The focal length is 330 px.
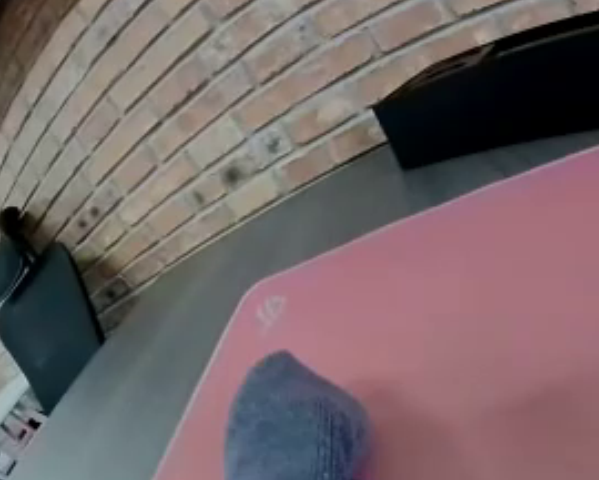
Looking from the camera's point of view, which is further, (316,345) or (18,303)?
(18,303)

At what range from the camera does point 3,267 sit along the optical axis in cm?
70.5

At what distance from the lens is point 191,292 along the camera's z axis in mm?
467

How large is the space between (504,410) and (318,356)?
4.28 inches

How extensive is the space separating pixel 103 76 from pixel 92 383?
1.807ft

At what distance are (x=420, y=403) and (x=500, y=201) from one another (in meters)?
0.169

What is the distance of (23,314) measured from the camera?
75.9 cm

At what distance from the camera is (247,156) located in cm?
61.0

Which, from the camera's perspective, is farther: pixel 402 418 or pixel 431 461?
pixel 402 418

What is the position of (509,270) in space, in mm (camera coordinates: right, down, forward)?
(111, 11, 165)

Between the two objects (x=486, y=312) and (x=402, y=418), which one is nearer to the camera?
(x=402, y=418)

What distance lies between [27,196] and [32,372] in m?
0.511

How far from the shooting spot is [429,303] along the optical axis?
6.99 inches

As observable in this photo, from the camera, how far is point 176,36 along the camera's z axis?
1.758 ft

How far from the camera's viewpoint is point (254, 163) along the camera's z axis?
0.613 meters

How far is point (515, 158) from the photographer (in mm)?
275

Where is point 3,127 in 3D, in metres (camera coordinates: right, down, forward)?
(-0.687, -0.313, 0.657)

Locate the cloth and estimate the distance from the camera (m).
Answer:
[293, 461], 0.073 m
